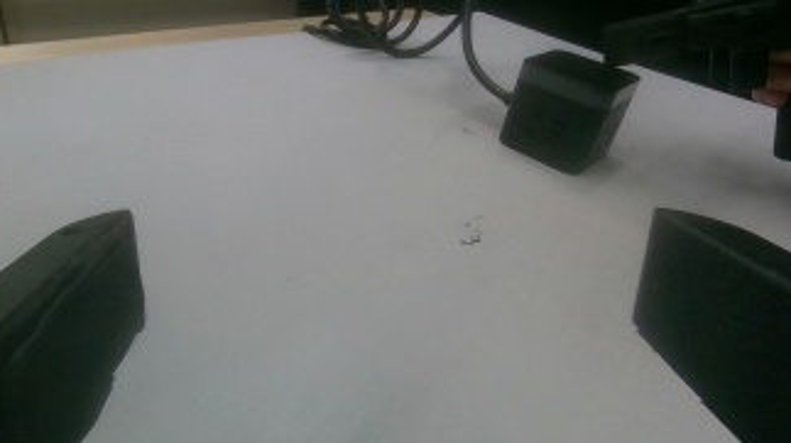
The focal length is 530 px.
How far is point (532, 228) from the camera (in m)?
0.27
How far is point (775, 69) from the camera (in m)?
0.30
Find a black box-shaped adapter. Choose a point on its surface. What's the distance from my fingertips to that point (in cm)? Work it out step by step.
Where the fingertips would meet: at (383, 226), depth ≈ 11.2 cm
Black box-shaped adapter: at (571, 96), depth ≈ 30.9 cm
Ahead = object depth - fingertip depth = 30.9 - 11.2 = 19.7 cm
Right of the fingertips ≈ 12.9 cm
Down from the fingertips ≈ -6.4 cm
Distance = √(ahead² + right² + down²) = √(19.7² + 12.9² + (-6.4)²) = 24.4 cm
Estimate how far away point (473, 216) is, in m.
0.28
